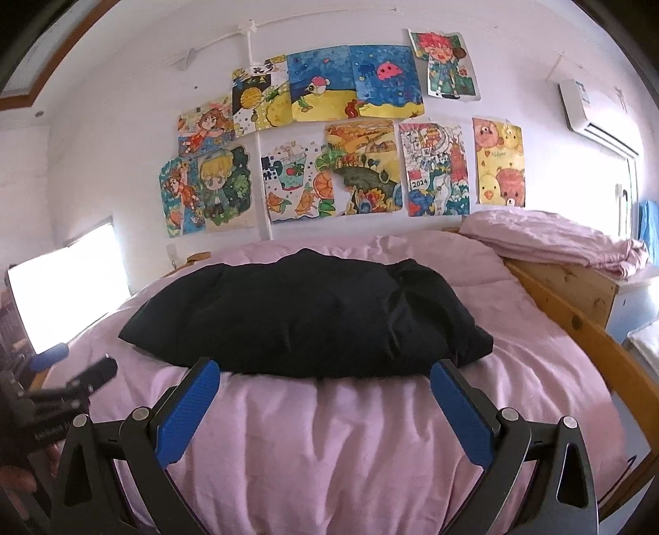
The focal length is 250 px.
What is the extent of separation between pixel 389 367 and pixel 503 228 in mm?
576

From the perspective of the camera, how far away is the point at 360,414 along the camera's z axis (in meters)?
0.23

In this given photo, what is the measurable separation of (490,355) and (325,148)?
0.87 meters

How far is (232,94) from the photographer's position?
2.545 feet

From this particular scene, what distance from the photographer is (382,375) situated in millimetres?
258

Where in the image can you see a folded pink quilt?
(552, 239)

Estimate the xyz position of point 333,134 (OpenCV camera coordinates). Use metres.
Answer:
(0.028, -0.557, 0.826)

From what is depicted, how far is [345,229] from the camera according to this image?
0.96 meters

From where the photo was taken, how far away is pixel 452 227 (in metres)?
0.87

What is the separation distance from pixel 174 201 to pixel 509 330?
127.4 cm

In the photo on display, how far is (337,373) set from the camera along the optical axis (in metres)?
0.27

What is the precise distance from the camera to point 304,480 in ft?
0.56

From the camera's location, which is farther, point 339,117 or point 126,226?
point 126,226

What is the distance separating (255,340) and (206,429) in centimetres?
11.7

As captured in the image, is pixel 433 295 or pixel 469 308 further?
pixel 469 308

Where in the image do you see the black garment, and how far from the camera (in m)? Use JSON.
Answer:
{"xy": [304, 321], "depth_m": 0.272}

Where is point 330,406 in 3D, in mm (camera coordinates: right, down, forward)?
(5, 129, 243)

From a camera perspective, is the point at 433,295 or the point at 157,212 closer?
the point at 433,295

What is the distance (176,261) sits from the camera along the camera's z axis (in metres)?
1.09
